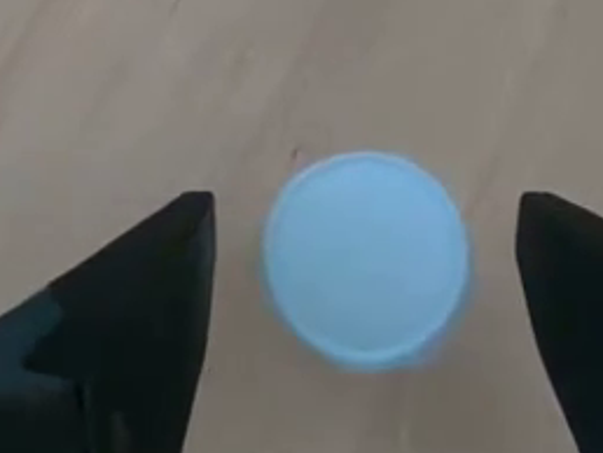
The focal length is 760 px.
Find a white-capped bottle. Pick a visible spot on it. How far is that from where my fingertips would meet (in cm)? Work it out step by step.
Where the fingertips would meet: at (373, 246), depth ≈ 10.9 cm
White-capped bottle: at (363, 258), depth ≈ 9.4 cm
Forward = object depth − fingertip depth = 9.4 − 10.9 = -1.5 cm
Right of the fingertips ≈ -0.3 cm
Down from the fingertips ≈ -0.1 cm
Total distance = √(forward² + right² + down²) = √((-1.5)² + (-0.3)² + (-0.1)²) = 1.5 cm
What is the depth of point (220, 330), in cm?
15.0
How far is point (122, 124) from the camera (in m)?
0.157
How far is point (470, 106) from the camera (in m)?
0.165
